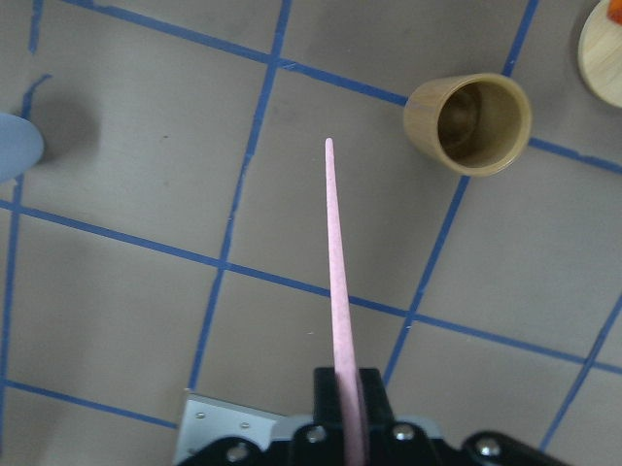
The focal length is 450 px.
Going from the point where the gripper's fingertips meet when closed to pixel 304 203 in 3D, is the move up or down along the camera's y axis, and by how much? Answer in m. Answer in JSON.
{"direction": "up", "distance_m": 0.091}

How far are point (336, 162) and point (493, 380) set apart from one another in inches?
13.73

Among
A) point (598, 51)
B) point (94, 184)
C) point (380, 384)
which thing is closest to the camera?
point (380, 384)

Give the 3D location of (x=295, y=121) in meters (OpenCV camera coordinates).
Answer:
(-0.023, -0.118, 0.488)

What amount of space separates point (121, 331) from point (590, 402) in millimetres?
615

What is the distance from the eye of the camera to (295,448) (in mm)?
108

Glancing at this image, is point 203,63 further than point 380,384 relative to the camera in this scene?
Yes

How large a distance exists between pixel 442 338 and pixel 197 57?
43.5 cm

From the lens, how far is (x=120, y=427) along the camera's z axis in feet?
2.00

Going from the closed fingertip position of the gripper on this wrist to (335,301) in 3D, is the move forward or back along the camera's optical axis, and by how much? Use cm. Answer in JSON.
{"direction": "forward", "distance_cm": 3.4}

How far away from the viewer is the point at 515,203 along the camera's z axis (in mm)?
511

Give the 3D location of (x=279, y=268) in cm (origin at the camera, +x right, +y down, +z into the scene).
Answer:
(-4.5, 4.6, 53.8)

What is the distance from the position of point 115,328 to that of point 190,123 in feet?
0.91

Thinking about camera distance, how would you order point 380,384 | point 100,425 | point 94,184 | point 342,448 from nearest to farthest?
point 342,448 < point 380,384 < point 94,184 < point 100,425

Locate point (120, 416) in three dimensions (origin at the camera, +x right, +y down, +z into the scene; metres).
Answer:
(-0.264, 0.251, 0.604)

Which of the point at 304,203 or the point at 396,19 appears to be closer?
the point at 396,19

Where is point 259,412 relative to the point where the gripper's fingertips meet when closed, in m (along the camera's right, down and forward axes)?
(-0.086, 0.182, 0.435)

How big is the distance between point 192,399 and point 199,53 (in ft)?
1.39

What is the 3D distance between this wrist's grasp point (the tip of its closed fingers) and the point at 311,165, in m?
0.37

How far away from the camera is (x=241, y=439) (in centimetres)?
10.8

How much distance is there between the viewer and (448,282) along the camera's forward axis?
54.1 centimetres

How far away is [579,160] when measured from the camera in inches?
19.50

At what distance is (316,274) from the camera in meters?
0.54

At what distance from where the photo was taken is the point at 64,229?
1.731 ft

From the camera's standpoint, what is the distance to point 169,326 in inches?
22.18

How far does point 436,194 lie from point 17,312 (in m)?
0.53
